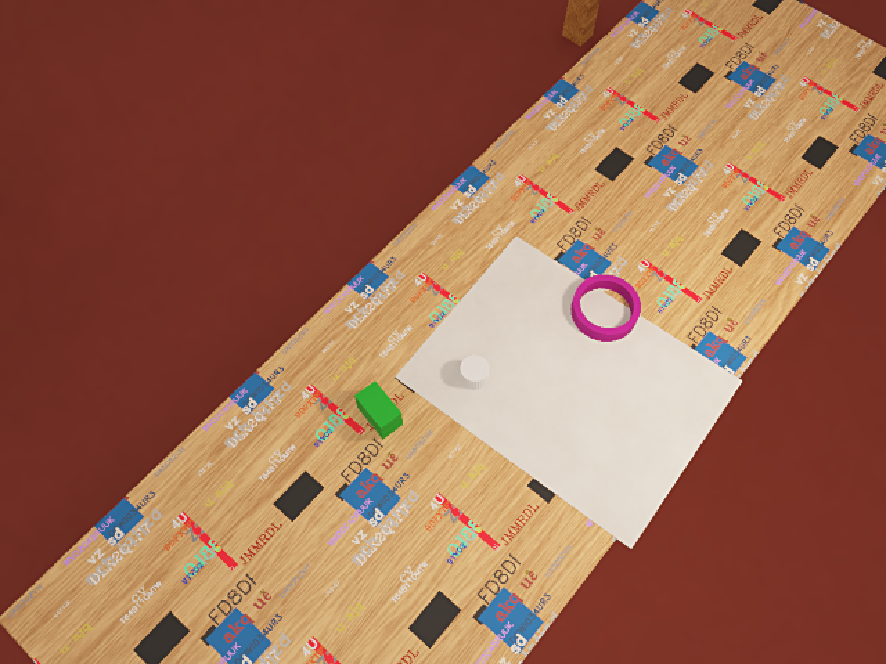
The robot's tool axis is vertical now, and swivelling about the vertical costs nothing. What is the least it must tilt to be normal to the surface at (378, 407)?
0 degrees
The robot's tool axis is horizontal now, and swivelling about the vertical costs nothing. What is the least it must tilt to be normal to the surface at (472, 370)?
90 degrees
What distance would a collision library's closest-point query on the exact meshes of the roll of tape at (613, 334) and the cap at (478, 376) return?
14.7cm
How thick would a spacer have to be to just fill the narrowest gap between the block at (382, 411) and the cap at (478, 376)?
10.0cm
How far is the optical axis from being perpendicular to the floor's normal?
64 degrees
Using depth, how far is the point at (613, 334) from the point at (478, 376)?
20.2cm
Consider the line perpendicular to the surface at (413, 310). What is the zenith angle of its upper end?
0 degrees
